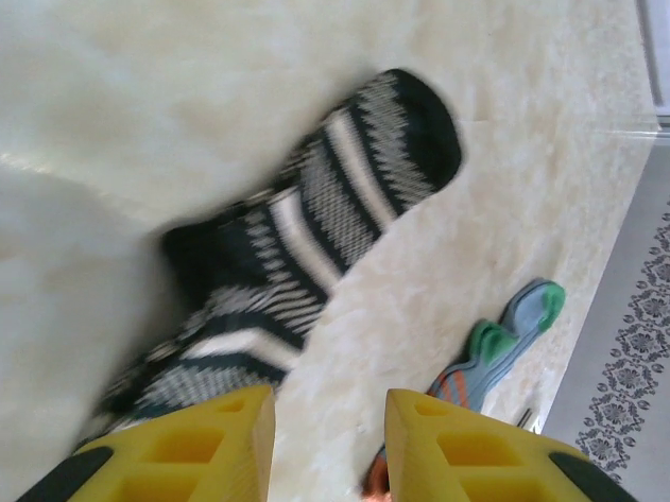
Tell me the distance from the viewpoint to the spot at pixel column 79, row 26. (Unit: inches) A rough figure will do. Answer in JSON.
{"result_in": 5}
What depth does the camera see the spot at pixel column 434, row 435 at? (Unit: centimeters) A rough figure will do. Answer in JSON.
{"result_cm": 7}
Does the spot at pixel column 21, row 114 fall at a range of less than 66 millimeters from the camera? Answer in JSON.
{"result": false}
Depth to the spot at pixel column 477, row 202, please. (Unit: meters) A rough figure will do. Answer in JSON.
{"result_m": 0.34}
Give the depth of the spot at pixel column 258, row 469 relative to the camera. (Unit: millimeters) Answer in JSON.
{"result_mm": 75}
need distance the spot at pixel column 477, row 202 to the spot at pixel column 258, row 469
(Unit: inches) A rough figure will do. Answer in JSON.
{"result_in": 12}
